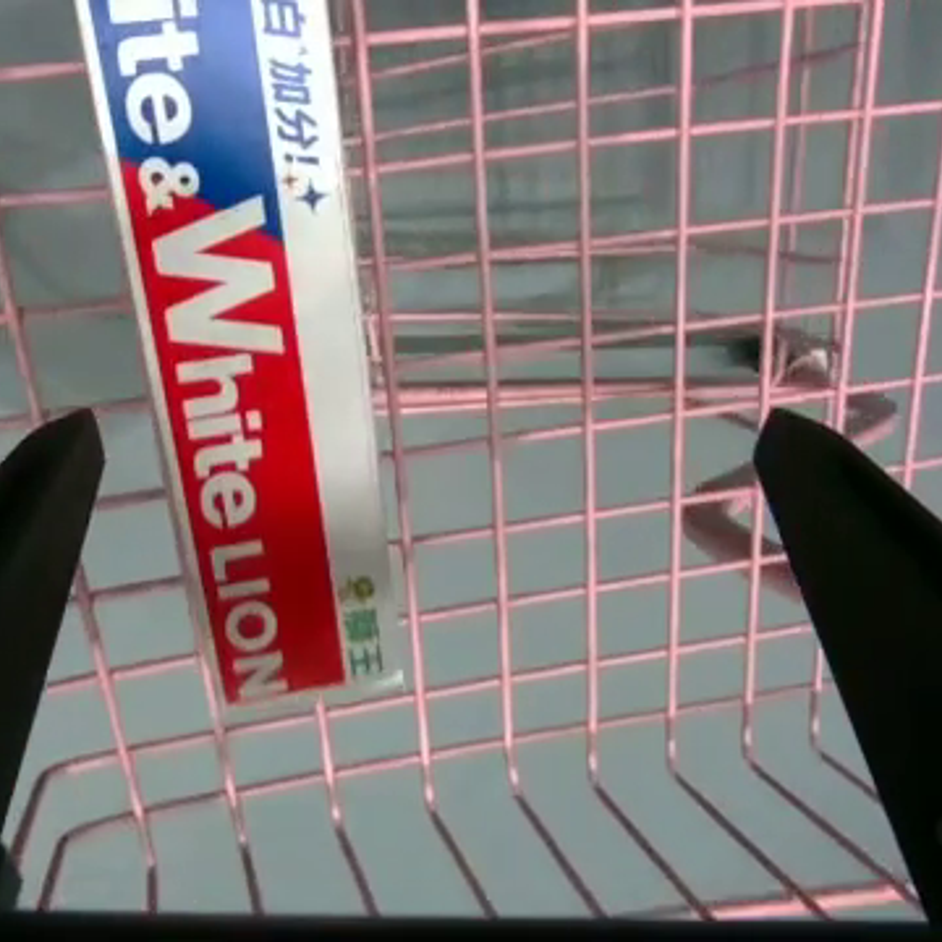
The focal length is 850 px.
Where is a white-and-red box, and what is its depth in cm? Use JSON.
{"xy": [208, 66], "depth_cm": 12.1}
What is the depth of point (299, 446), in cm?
14.3
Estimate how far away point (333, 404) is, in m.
0.14
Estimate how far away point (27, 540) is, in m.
0.10
